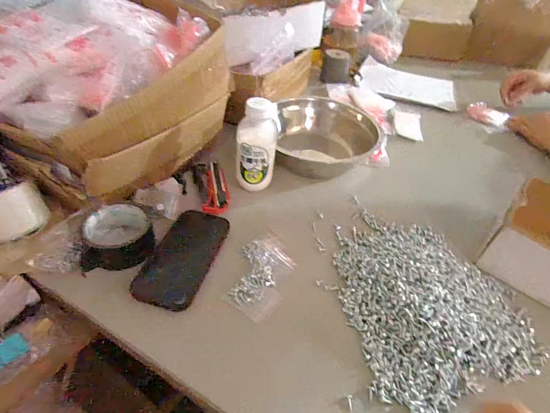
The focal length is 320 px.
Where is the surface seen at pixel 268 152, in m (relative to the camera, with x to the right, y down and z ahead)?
(-0.011, -0.089, 0.541)

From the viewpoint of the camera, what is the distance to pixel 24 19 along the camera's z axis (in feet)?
1.55

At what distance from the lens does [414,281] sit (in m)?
0.41

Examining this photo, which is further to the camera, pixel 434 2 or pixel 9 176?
pixel 434 2

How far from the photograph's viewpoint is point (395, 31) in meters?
1.08

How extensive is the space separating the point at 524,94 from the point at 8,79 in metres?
1.13

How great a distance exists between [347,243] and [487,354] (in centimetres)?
21.9

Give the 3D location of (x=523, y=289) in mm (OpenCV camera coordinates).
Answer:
(358, 120, 467)

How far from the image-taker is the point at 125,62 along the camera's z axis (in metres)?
0.41

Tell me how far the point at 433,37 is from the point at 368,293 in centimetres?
124.7

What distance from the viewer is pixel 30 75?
40.3cm

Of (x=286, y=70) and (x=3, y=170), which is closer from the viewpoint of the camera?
(x=3, y=170)

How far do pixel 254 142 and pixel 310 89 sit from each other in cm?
49.8

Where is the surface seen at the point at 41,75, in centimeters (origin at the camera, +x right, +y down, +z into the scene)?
(-29.6, -16.6, 41.1)

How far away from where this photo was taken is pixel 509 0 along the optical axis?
121.4cm

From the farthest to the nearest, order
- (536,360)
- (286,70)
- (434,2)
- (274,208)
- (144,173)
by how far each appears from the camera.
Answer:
(434,2) > (286,70) > (274,208) > (144,173) > (536,360)

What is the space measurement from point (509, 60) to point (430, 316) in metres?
1.16

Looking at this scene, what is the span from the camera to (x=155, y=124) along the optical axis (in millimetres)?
484

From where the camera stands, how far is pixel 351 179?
2.069 ft

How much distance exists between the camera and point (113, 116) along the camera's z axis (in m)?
0.42

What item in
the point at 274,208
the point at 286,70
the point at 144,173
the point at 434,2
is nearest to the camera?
the point at 144,173

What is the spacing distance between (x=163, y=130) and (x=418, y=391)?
48.1 centimetres
